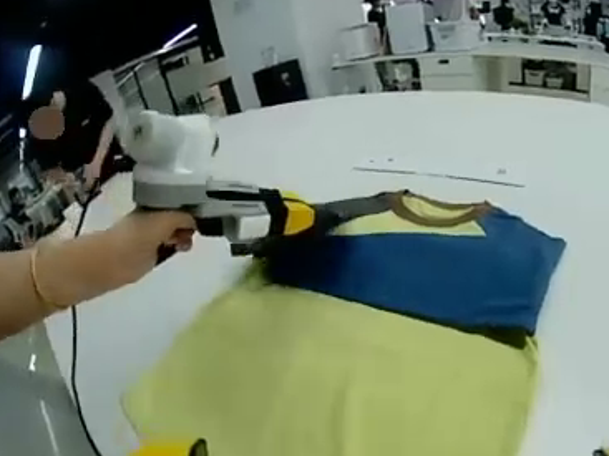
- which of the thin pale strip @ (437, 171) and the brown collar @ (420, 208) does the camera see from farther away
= thin pale strip
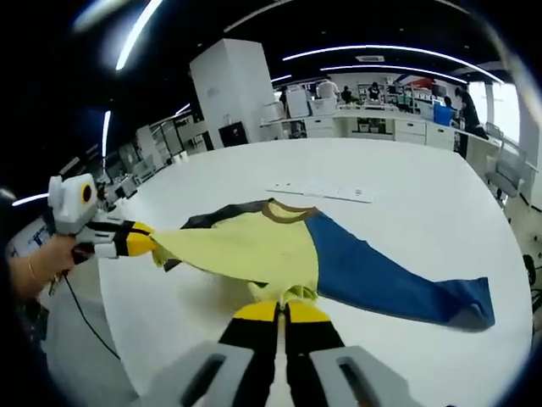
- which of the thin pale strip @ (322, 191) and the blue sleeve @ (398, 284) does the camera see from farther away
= thin pale strip
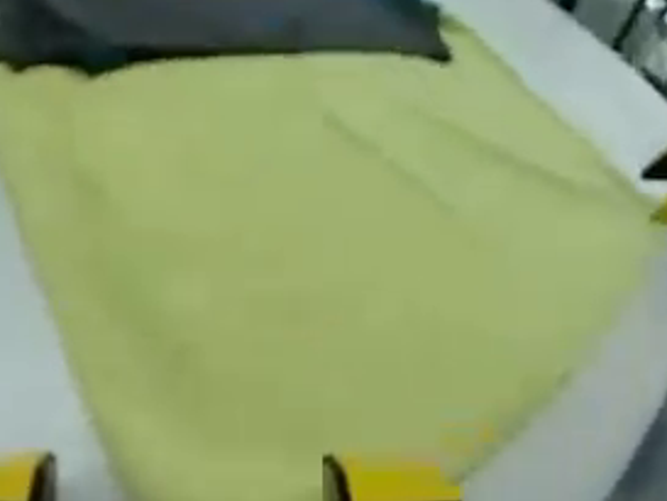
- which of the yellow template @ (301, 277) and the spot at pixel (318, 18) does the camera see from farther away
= spot at pixel (318, 18)
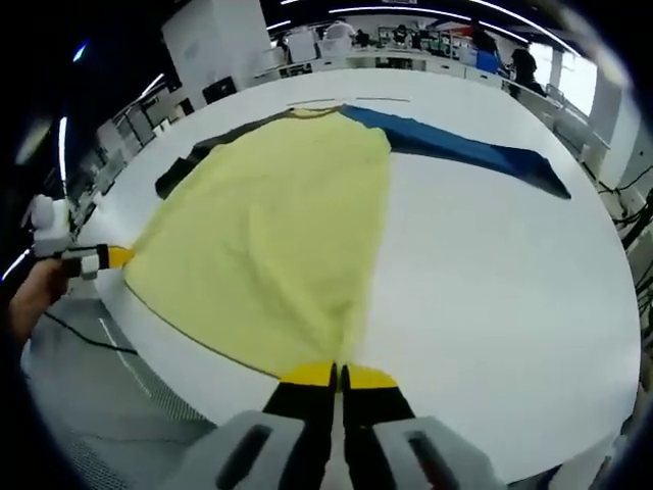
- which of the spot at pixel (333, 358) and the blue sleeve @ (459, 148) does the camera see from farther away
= blue sleeve @ (459, 148)
